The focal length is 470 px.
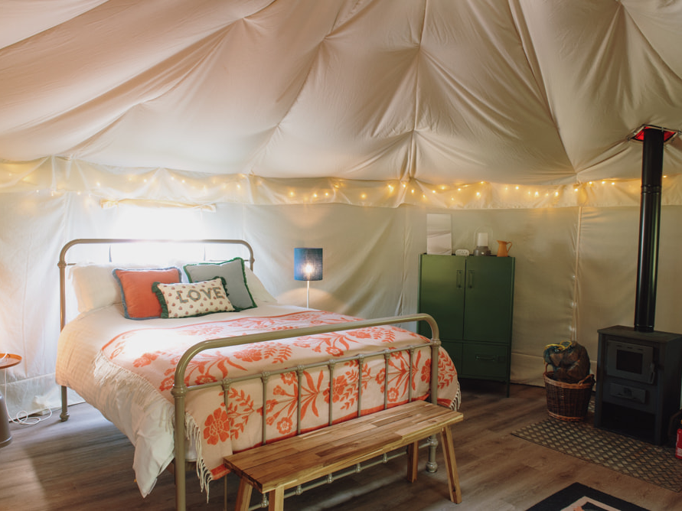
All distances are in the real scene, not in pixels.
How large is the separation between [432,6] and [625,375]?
273 cm

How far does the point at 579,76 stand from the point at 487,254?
215 cm

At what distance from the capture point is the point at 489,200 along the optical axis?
4.75 metres

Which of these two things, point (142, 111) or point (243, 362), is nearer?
point (243, 362)

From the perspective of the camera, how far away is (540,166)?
3904mm

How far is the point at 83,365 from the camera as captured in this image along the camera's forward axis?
8.99ft

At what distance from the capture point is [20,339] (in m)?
3.38

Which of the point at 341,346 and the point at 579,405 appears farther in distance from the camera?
the point at 579,405

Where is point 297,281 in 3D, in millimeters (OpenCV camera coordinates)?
(-450, 264, 4780)

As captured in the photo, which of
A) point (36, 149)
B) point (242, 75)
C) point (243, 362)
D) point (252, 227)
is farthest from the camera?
point (252, 227)

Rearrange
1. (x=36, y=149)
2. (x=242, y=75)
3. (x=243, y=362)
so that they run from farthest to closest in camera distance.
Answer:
(x=36, y=149), (x=242, y=75), (x=243, y=362)

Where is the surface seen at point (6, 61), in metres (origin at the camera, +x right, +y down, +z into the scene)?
(-1.20, -0.70, 1.65)

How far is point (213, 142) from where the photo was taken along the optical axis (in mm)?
3454

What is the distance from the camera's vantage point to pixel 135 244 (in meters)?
3.99

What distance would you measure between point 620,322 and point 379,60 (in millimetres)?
3278

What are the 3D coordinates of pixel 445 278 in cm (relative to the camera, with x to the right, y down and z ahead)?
(99, 22, 447)

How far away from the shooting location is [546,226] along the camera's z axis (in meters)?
4.60

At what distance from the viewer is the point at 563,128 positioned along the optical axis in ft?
10.5

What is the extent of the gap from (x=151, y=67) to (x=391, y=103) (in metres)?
1.55

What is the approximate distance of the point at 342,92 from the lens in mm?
2878

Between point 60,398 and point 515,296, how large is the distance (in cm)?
414

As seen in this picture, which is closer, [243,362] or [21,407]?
[243,362]

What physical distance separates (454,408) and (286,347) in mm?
1168
